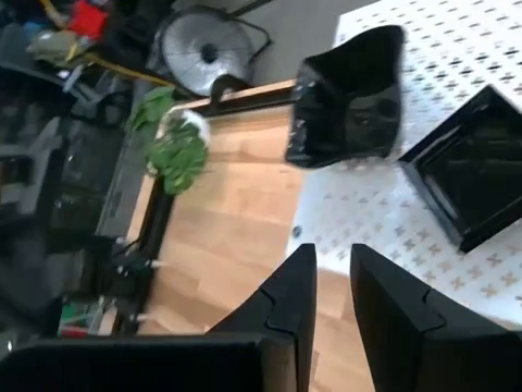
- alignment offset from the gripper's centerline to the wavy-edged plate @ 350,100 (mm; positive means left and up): [-24, 29]
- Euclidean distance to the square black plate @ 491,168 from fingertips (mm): 116
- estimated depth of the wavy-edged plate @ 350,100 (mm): 265
